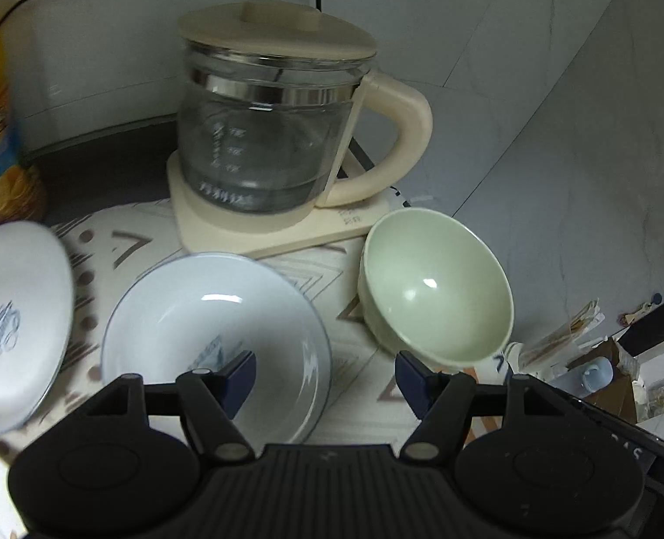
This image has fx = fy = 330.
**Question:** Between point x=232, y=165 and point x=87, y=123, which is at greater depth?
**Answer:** point x=87, y=123

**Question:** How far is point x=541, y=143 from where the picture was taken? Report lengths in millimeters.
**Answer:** roughly 661mm

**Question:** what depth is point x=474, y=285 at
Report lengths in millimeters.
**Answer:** roughly 299mm

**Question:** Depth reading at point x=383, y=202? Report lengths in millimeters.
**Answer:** roughly 351mm

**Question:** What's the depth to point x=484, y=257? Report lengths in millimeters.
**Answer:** roughly 293mm

